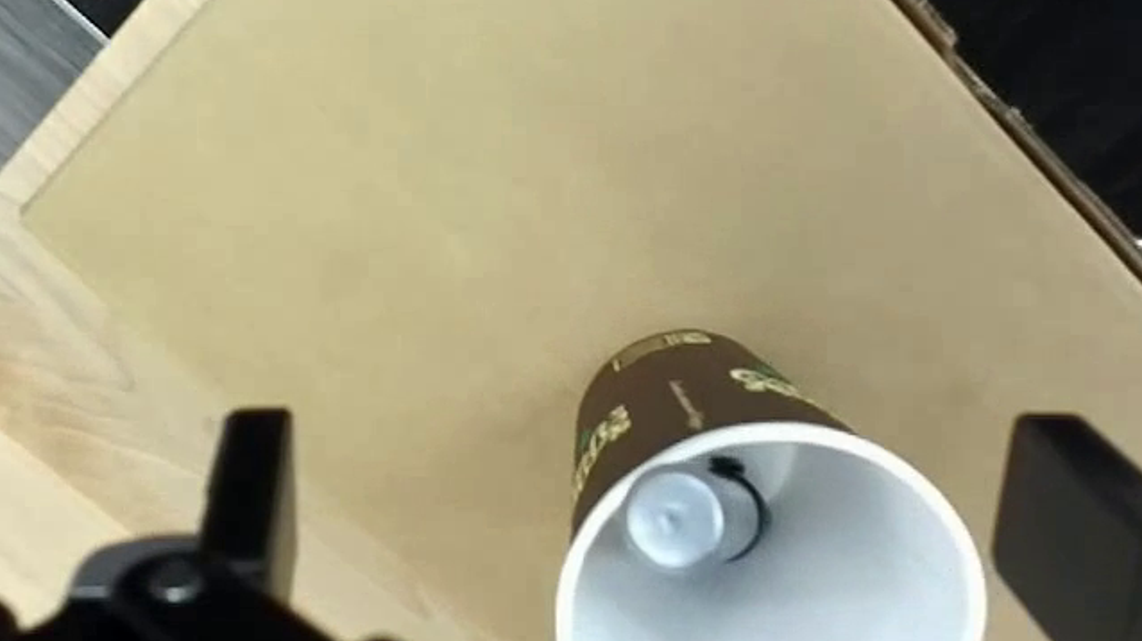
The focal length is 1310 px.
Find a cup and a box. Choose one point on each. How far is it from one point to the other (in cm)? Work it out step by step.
Cup: at (775, 577), depth ≈ 33.1 cm
Box: at (568, 111), depth ≈ 35.2 cm
Difference in the image plane ≈ 13.1 cm
Depth difference = 35.2 - 33.1 = 2.1 cm
Total distance = √(difference in the image plane² + depth difference²) = √(13.1² + 2.1²) = 13.3 cm
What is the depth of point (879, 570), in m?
0.298
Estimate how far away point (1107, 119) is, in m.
1.302
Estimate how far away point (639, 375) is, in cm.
33.7
